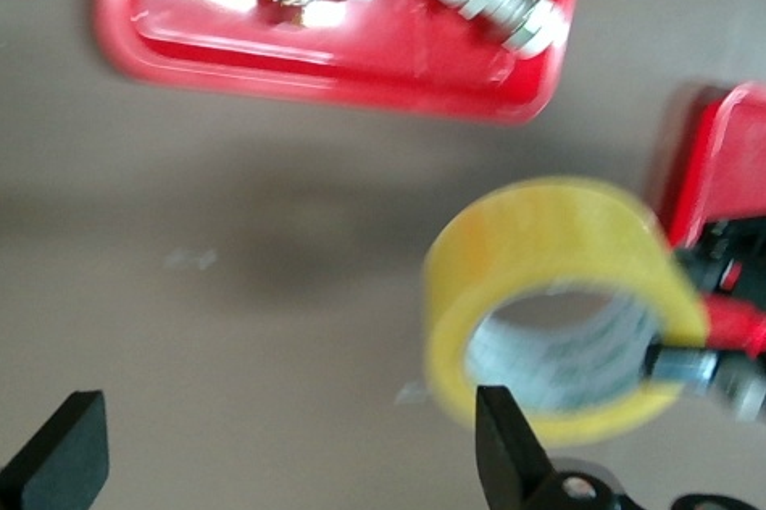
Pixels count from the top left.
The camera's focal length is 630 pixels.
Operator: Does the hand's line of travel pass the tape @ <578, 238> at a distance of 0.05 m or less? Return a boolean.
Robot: False
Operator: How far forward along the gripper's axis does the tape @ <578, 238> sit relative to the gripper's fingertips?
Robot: 0.124 m more.
